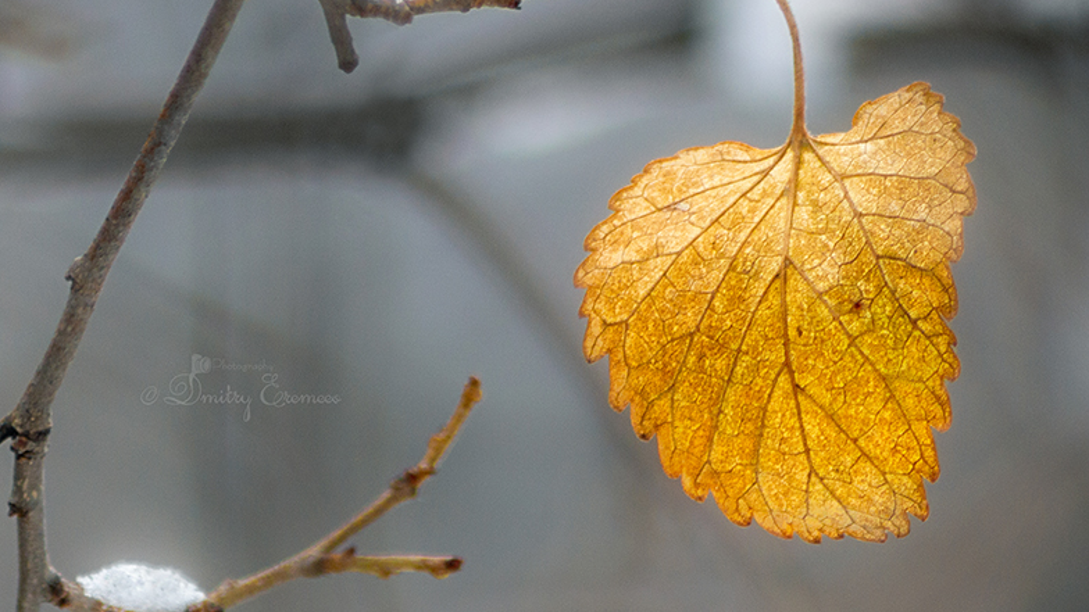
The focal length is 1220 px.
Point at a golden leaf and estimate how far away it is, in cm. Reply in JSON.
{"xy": [792, 318], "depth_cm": 12.3}
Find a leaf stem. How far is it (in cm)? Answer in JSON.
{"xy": [793, 46], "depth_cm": 11.5}
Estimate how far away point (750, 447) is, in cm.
12.2
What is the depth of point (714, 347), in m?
0.12
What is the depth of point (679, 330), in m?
0.12
